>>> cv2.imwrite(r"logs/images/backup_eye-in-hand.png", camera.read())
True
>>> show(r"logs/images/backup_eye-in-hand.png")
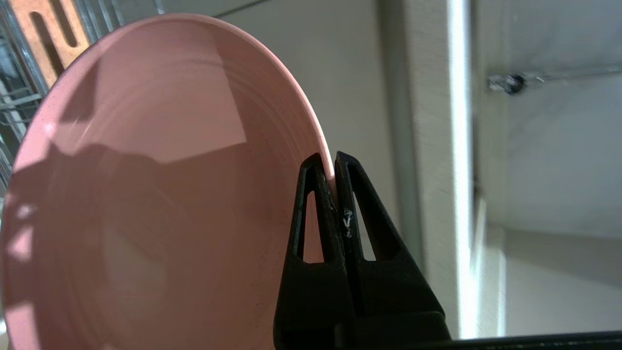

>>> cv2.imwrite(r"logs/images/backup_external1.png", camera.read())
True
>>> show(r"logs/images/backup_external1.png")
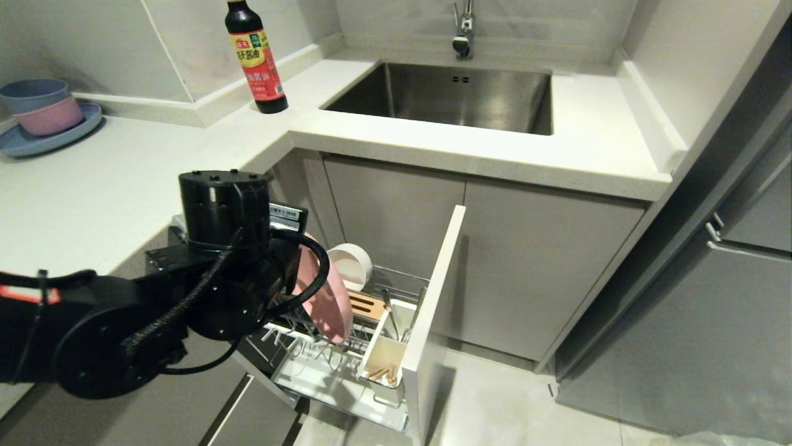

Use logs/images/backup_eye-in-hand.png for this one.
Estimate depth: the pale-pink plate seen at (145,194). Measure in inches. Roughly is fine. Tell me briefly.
About 7 inches.
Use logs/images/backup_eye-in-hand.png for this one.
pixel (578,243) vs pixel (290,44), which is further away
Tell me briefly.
Pixel (578,243).
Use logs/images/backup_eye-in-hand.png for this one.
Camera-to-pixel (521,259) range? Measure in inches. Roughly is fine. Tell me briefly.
About 31 inches.
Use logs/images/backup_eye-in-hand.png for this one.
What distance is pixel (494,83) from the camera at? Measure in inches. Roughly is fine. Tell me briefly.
Estimated at 31 inches.
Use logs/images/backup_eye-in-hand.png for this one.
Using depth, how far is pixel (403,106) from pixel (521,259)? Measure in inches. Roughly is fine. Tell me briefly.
Looks like 26 inches.
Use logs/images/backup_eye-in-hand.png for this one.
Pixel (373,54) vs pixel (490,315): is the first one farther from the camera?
No.
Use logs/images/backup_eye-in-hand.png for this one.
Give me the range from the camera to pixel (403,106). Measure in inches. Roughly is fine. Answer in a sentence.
It's roughly 13 inches from the lens.
